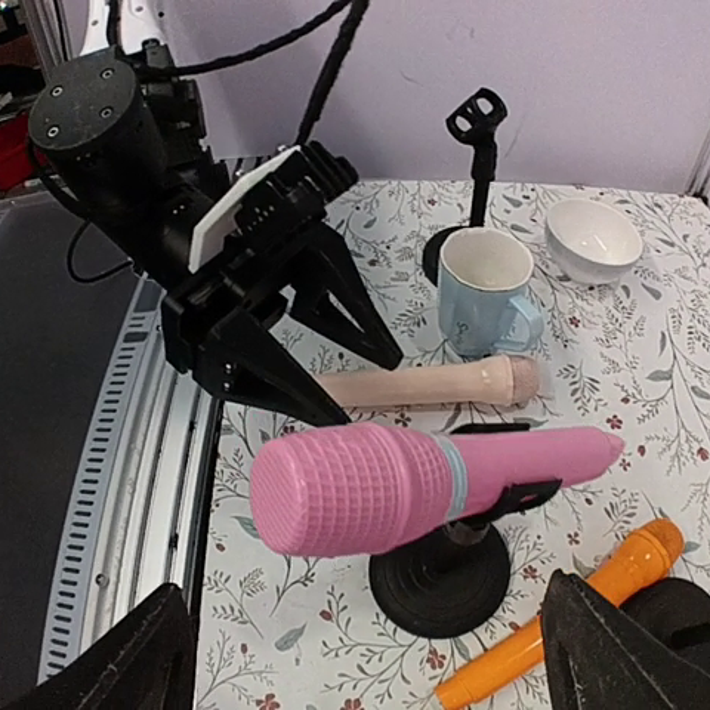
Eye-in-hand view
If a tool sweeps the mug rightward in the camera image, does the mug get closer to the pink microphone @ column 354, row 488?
no
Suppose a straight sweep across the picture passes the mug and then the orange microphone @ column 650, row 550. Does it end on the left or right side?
right
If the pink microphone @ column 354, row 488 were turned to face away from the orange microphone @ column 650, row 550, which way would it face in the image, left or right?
left
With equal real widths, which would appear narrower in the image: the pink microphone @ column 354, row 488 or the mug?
the mug
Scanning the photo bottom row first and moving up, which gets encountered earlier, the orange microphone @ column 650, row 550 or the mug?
the orange microphone
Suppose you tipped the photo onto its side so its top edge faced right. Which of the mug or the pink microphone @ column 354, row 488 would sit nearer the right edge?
the mug
